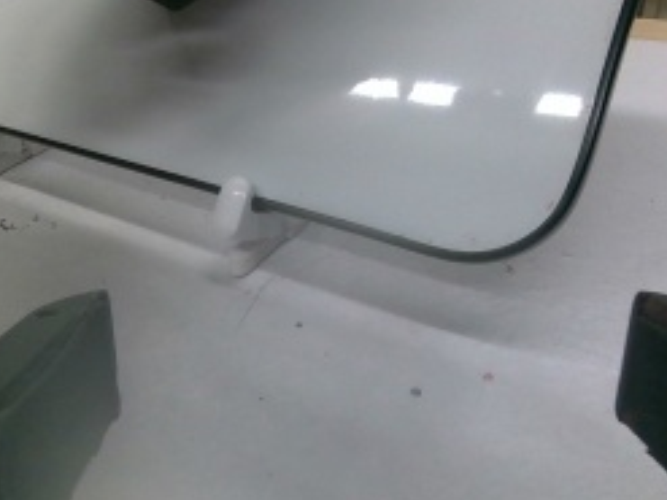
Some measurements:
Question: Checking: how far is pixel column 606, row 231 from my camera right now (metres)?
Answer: 0.222 m

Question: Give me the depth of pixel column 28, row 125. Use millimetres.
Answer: 264 mm

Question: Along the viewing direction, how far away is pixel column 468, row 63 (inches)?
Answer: 6.9 in

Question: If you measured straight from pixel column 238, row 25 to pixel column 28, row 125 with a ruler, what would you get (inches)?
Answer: 4.7 in

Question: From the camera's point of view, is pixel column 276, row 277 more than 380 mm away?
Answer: no

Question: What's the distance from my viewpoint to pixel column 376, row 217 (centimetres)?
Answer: 18.5 cm

